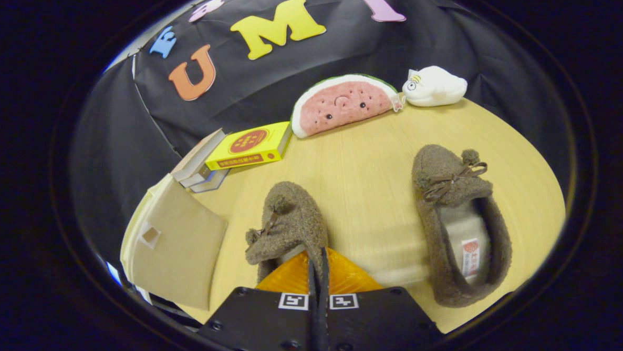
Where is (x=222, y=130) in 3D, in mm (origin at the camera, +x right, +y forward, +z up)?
(-473, 778, 266)

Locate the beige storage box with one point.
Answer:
[172,245]

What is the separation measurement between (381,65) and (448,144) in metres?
0.519

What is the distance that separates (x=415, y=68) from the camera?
468mm

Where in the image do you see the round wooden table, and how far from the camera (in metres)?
(362,160), 0.302 metres

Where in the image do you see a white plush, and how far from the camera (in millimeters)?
[434,87], 276 millimeters

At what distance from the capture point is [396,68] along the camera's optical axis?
49.4 centimetres

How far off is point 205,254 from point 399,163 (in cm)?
37.5

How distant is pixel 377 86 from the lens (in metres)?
0.333

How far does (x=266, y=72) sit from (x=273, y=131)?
36.2 cm

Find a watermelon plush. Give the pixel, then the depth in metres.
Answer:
(341,104), 0.374 metres

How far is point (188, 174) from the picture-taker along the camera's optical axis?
17.70 inches

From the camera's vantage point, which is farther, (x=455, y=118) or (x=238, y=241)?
(x=455, y=118)

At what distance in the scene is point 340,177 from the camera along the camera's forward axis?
28.7 centimetres

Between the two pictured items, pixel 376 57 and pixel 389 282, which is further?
pixel 376 57

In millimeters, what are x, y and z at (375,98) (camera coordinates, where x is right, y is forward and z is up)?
(152, 350, 217)

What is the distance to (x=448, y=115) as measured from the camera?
304 millimetres

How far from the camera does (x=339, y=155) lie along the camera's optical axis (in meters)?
0.344

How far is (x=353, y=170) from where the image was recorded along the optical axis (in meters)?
0.287

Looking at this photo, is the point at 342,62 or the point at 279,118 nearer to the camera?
the point at 342,62

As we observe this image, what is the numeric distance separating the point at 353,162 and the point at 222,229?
289 mm
